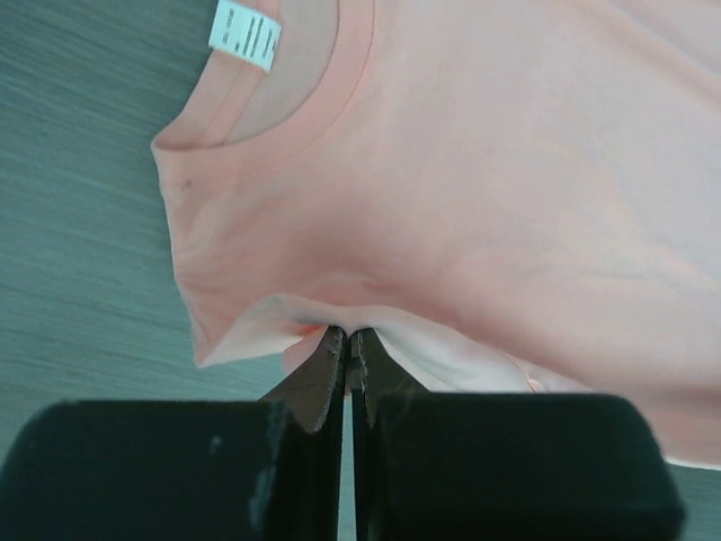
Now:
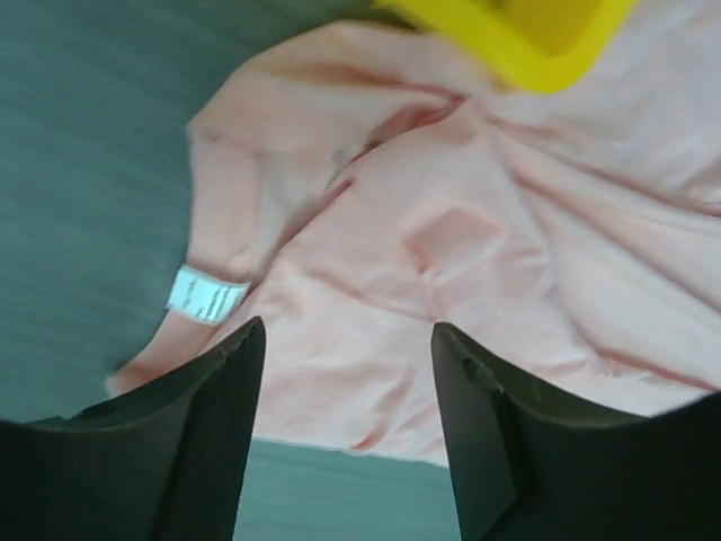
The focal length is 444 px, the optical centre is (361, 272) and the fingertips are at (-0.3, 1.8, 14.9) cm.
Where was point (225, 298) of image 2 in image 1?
[260, 28]
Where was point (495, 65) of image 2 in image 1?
out of view
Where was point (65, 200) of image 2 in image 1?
out of view
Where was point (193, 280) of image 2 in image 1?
[232, 7]
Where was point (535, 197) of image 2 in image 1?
out of view
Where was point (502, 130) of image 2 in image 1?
out of view
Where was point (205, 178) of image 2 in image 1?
out of view
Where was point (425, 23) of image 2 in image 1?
out of view
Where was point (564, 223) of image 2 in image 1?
out of view
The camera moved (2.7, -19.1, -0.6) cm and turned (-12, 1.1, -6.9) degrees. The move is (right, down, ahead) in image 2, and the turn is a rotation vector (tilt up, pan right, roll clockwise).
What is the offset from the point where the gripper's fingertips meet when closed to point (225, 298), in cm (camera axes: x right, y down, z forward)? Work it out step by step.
In image 1: (260, 28)
Lens distortion: small
Corrected for the turn = (260, 28) rotated by (12, -1.1, 6.9) degrees = (275, -126)
Shift in y = -126 - 298 = -424 px
Pixels from centre = -126 - 272 = -398 px
Depth = (focal length * move down - pixels from centre * move ahead) / shift = (444 * (-19.1) - (-398) * (-0.6)) / (-424) = (-8480.4 - 238.8) / (-424) = -8719.2 / (-424) = 20.6 cm
Right of the camera = (x - centre x) * depth / focal length = (225 - 361) * 20.6 / 444 = -6.3 cm
Down from the camera = (y - centre y) * depth / focal length = (298 - 272) * 20.6 / 444 = 1.2 cm
From the fingertips = (right, down, depth) - fingertips = (-6.3, 1.2, 20.6) - (-0.3, 1.8, 14.9) = (-6.0, -0.6, 5.7) cm
Between the fingers? no
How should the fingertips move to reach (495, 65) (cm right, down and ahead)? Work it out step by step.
In image 1: out of view, so can't triangulate
Depth by eye: about 13.8 cm
Right of the camera = (x - centre x) * depth / focal length = (495 - 361) * 13.8 / 444 = 4.2 cm
Down from the camera = (y - centre y) * depth / focal length = (65 - 272) * 13.8 / 444 = -6.4 cm
From the fingertips = (right, down, depth) - fingertips = (4.2, -6.4, 13.8) - (-0.3, 1.8, 14.9) = (4.5, -8.2, -1.1) cm
Between the fingers? no
